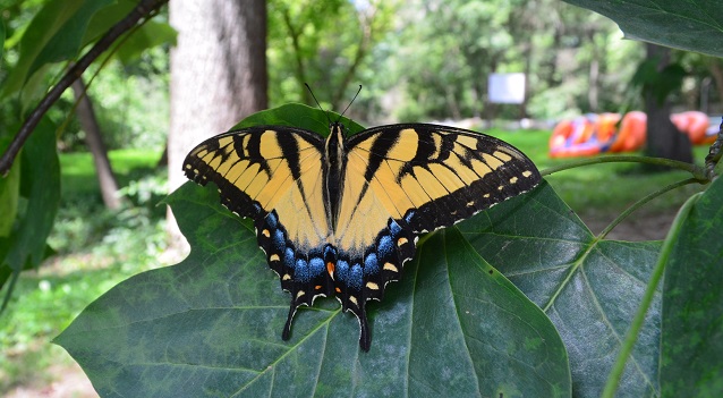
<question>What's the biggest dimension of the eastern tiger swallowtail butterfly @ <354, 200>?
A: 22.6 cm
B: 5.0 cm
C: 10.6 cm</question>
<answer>C</answer>
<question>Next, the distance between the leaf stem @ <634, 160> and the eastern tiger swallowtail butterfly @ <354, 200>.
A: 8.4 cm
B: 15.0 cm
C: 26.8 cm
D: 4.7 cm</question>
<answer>A</answer>
